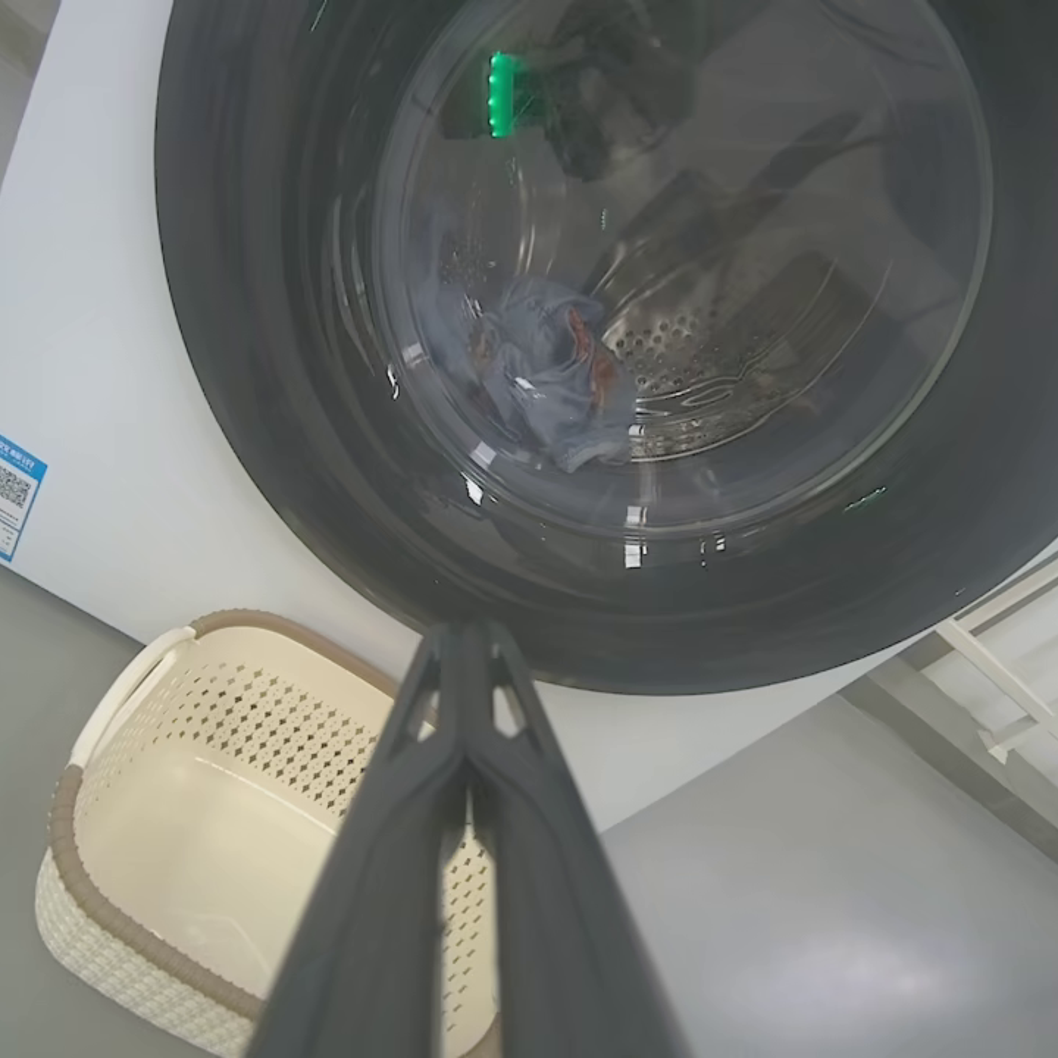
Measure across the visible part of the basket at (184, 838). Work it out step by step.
True size ≈ 24.1 cm
Edges: (115, 1000), (278, 618)
Size in pixels = sqrt((278 - 115)^2 + (1000 - 618)^2) = 415 px
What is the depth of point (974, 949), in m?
1.216
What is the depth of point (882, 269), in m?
0.353
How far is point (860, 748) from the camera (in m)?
1.478
